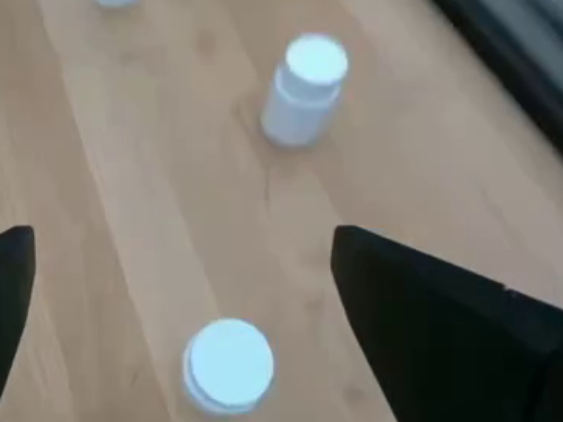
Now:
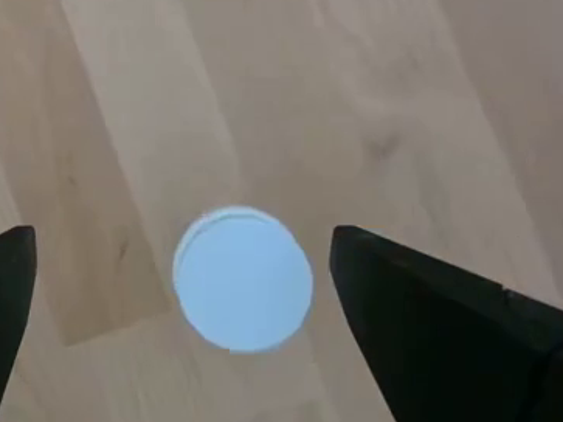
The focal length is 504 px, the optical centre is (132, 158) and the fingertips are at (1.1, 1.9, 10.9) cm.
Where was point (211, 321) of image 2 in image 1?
[217, 380]
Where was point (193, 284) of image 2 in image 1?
[206, 357]
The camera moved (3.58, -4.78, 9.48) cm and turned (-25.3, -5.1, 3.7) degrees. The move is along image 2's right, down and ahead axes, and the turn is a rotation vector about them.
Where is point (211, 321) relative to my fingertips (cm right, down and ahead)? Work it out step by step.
Same point in image 1: (217, 380)
Lens distortion: small
With the camera's turn undone = (217, 380) rotated by (25.3, 5.1, -3.7) degrees = (262, 140)
Parallax in y = 140 - 321 = -181 px
Pixels from centre = 140 - 158 = -18 px
Depth = (focal length * move down - pixels from centre * move ahead) / parallax = (504 * (-4.78) - (-18) * 9.48) / (-181) = (-2409.12 - (-170.64)) / (-181) = -2238.48 / (-181) = 12.4 cm
Right of the camera = (x - centre x) * depth / focal length = (211 - 132) * 12.4 / 504 = 1.9 cm
Down from the camera = (y - centre y) * depth / focal length = (321 - 158) * 12.4 / 504 = 4.0 cm
From the fingertips = (right, down, depth) - fingertips = (1.9, 4.0, 12.4) - (1.1, 1.9, 10.9) = (0.8, 2.1, 1.5) cm
If I closed now, would that point be between the fingertips? no
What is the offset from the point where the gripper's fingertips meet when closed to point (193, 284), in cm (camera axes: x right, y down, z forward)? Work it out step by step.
Same point in image 1: (206, 357)
Lens distortion: small
With the camera's turn undone = (206, 357) rotated by (25.3, 5.1, -3.7) degrees = (252, 120)
Parallax in y = 120 - 284 = -164 px
Pixels from centre = 120 - 158 = -38 px
Depth = (focal length * move down - pixels from centre * move ahead) / parallax = (504 * (-4.78) - (-38) * 9.48) / (-164) = (-2409.12 - (-360.24)) / (-164) = -2048.88 / (-164) = 12.5 cm
Right of the camera = (x - centre x) * depth / focal length = (193 - 132) * 12.5 / 504 = 1.5 cm
Down from the camera = (y - centre y) * depth / focal length = (284 - 158) * 12.5 / 504 = 3.1 cm
From the fingertips = (right, down, depth) - fingertips = (1.5, 3.1, 12.5) - (1.1, 1.9, 10.9) = (0.4, 1.2, 1.6) cm
If I closed now, would that point be between the fingertips? maybe
